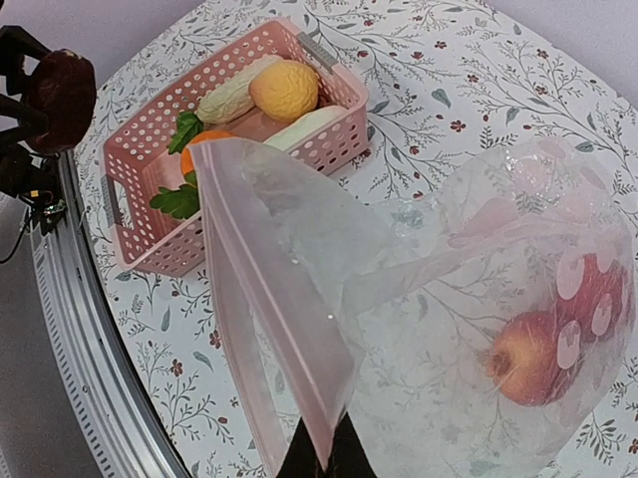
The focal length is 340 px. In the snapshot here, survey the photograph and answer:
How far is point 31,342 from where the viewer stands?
41.3 centimetres

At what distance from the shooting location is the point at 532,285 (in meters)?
0.269

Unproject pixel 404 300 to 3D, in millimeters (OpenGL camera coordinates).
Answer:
(76, -58, -299)

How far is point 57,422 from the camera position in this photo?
0.353 m

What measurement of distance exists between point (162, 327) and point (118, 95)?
1.577 feet

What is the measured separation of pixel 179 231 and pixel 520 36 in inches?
19.70

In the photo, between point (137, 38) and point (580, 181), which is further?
point (137, 38)

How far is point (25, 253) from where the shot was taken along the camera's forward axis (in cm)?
48.5

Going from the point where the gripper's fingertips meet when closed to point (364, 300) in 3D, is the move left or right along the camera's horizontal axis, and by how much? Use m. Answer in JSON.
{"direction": "right", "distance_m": 0.039}

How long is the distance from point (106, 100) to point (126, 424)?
594 millimetres

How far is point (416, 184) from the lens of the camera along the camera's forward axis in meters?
0.335

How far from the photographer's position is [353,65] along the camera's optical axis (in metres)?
0.409

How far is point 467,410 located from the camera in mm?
253

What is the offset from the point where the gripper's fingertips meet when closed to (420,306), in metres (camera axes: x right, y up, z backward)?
(0.089, -0.010, -0.201)

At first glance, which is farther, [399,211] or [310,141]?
[399,211]

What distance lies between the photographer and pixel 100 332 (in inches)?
14.91

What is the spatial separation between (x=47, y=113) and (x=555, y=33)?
593 millimetres

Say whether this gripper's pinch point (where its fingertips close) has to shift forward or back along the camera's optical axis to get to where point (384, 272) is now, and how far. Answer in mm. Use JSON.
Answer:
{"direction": "forward", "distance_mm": 219}

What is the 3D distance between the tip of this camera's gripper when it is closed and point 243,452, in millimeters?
268

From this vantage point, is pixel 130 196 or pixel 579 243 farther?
pixel 130 196

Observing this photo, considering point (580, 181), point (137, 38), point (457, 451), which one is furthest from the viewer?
point (137, 38)

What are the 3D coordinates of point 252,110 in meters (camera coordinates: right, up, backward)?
(-0.089, 0.167, -0.421)

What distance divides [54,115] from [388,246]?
31.2 centimetres

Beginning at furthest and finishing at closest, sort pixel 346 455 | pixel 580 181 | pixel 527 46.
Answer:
pixel 527 46 → pixel 580 181 → pixel 346 455

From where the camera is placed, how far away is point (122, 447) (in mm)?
318

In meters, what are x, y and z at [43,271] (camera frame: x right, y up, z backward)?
(-0.479, -0.060, -0.451)

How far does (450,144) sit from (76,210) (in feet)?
1.871
